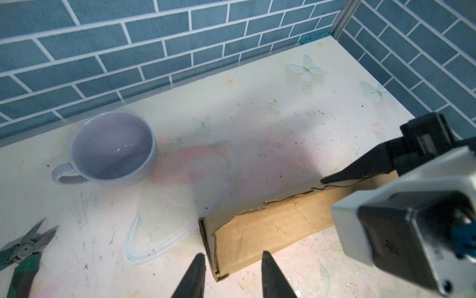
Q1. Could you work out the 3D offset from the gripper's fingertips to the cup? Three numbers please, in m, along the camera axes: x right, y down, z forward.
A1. [-0.227, -0.073, 0.227]

